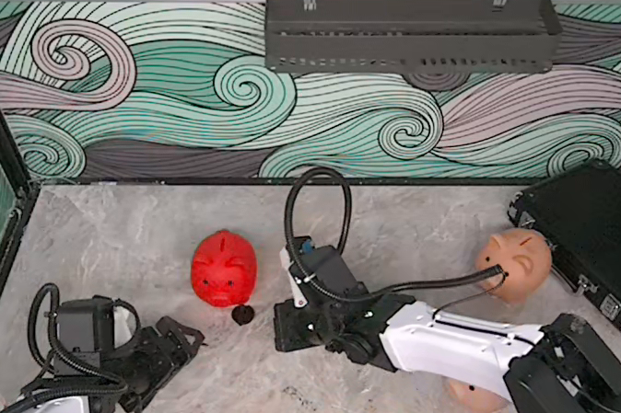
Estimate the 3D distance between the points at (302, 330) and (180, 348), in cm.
15.5
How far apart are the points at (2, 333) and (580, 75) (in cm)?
101.2
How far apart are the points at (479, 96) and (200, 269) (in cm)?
55.9
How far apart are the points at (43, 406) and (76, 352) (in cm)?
12.1
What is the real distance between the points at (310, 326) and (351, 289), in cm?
9.2
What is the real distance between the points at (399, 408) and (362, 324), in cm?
27.4
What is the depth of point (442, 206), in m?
1.207
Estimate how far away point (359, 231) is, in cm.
116.9
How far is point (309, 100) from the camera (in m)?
1.147
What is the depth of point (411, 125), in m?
1.202
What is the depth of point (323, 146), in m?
1.212
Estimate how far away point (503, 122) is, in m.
1.188
